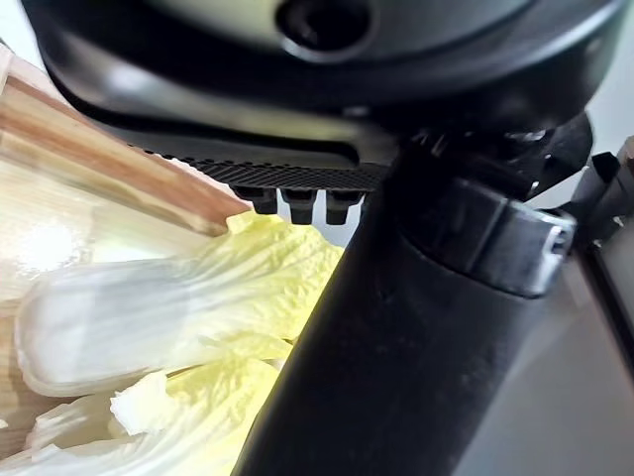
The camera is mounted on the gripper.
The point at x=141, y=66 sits 1.6 inches from the camera.
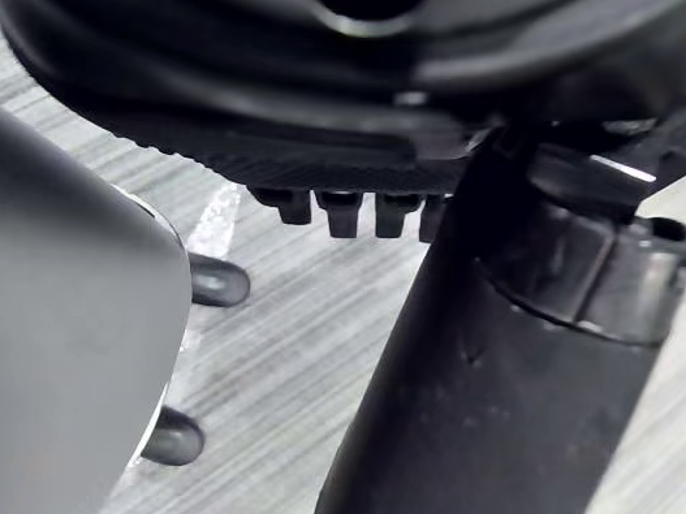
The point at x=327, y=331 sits 23.5 inches from the camera.
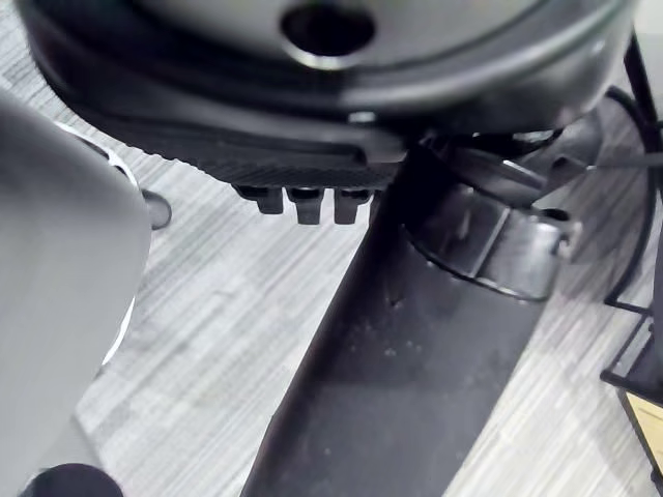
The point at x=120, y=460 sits 23.9 inches from the camera.
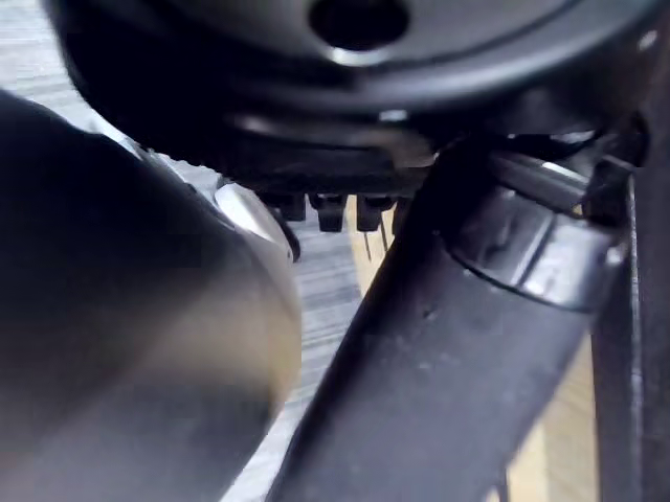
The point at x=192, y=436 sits 5.3 inches from the camera.
